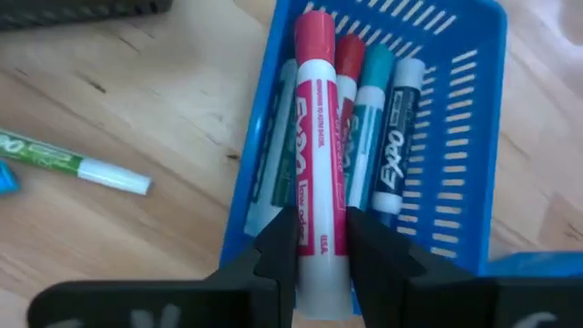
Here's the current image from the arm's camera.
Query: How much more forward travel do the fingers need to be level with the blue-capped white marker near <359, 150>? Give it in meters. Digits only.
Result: 0.057
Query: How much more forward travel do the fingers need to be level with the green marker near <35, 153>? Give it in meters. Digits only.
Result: 0.023
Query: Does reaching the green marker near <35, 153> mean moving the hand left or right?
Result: left
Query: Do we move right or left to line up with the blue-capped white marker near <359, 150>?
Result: right
